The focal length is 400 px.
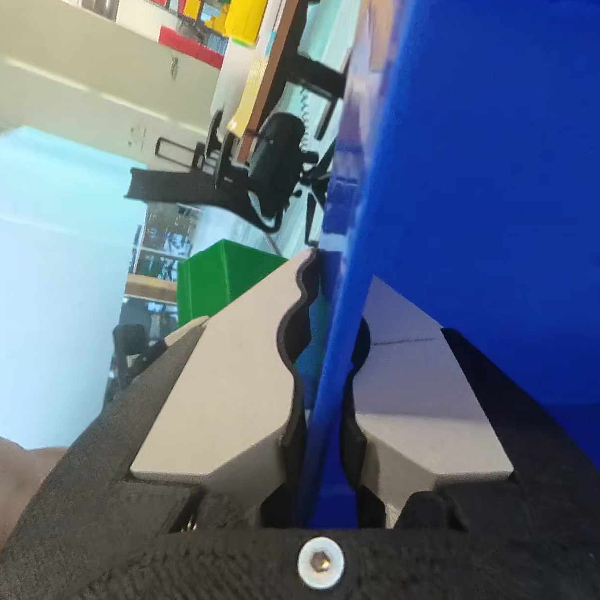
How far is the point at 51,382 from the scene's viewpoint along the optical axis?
126.9cm

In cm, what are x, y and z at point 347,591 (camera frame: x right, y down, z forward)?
(0.6, 3.5, 4.9)

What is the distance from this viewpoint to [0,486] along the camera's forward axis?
35.1 centimetres

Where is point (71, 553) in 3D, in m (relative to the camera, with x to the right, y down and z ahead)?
(-0.031, 0.035, 0.058)

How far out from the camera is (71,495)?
0.065m

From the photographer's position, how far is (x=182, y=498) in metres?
0.064

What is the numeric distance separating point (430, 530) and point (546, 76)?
0.158 m

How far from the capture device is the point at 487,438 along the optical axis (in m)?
0.069

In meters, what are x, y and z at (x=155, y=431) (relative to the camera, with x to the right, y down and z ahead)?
(-0.025, 0.023, 0.074)

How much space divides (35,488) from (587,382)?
17.35 inches

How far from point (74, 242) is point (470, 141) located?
2217 mm

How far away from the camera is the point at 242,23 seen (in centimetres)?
150.8

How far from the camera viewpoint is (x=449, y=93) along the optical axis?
5.41 inches

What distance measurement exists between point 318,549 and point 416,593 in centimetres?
1.3

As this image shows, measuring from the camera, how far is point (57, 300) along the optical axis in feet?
5.272

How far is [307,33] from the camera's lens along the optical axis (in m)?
3.219
